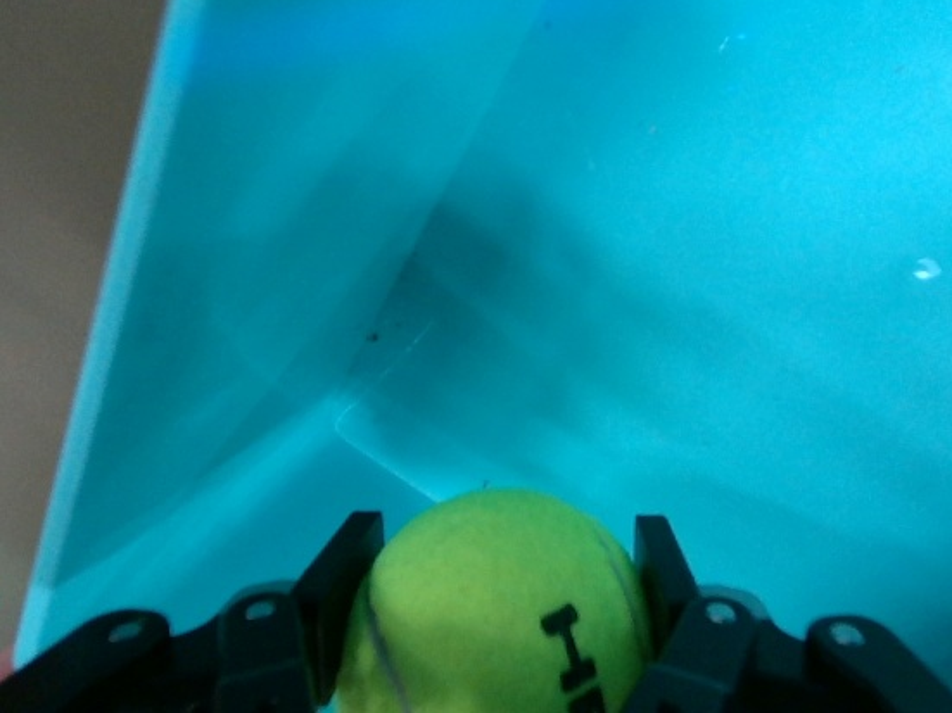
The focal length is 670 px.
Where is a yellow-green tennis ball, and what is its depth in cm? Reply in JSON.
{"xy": [501, 605], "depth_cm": 12.0}
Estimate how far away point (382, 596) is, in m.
0.12
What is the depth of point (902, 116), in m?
0.15
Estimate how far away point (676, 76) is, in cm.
15.3
